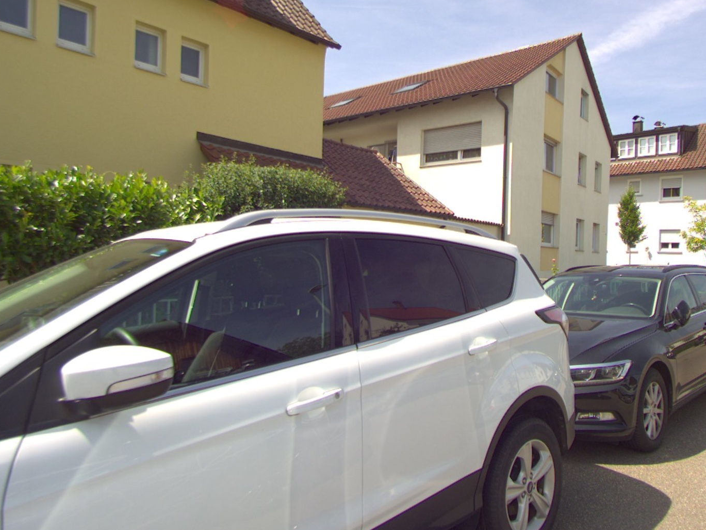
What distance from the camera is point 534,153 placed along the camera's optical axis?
1728 centimetres

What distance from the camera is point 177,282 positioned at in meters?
1.62

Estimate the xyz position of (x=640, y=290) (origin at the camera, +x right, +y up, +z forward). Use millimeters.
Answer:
(3766, -328, 6560)

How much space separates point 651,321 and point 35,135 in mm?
8971

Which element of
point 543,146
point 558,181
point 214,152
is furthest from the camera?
point 558,181

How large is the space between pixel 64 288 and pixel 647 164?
33.7m

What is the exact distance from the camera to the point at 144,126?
373 inches

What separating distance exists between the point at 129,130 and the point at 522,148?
12088 millimetres

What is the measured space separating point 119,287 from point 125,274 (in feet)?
0.42

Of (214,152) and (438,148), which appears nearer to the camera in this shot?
(214,152)

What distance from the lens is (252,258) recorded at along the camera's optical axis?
180 cm

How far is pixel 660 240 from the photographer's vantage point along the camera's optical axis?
2903cm

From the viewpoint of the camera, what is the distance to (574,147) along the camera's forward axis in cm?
2033

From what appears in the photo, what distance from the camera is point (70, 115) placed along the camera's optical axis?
866 centimetres

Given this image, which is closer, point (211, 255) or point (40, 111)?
point (211, 255)

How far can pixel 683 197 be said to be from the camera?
92.2 feet

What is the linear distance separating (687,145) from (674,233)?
5.13 m

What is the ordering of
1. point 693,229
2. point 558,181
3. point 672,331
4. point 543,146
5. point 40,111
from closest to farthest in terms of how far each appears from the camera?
1. point 672,331
2. point 40,111
3. point 543,146
4. point 558,181
5. point 693,229

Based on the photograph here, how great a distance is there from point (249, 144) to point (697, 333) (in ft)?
29.1

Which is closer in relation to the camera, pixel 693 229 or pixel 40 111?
pixel 40 111

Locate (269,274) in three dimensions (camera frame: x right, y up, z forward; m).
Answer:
(-0.29, -0.03, 1.80)

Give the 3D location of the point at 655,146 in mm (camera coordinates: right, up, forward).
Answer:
(18225, 6841, 30007)

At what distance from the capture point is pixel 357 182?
40.6 ft
